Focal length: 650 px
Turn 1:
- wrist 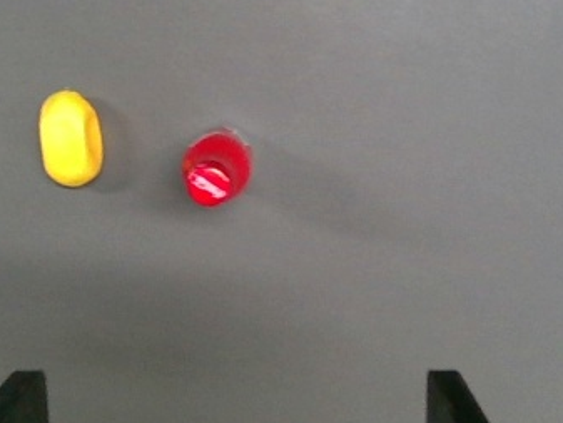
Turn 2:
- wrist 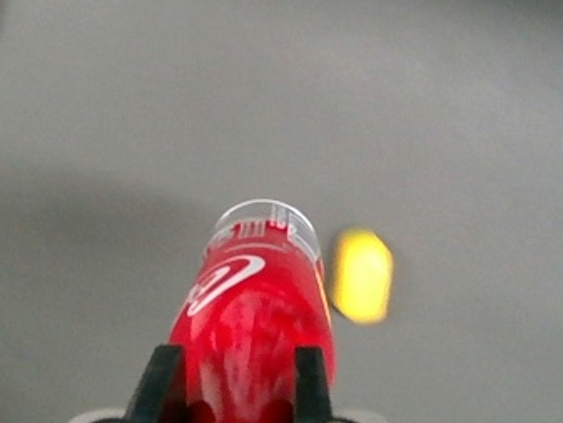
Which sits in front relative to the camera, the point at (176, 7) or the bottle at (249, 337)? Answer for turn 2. bottle at (249, 337)
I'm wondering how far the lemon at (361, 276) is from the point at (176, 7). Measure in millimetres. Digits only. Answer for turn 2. 292
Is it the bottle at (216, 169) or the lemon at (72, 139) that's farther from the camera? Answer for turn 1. lemon
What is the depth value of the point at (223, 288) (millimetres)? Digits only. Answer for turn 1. 607
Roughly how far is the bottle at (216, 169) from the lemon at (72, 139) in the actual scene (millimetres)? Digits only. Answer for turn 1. 183
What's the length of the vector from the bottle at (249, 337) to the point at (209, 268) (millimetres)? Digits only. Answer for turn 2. 45
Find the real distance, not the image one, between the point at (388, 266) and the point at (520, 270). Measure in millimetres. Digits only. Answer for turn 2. 136
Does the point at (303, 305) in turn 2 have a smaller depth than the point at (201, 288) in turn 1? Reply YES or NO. YES
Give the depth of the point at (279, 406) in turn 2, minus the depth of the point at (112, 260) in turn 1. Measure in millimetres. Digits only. -458
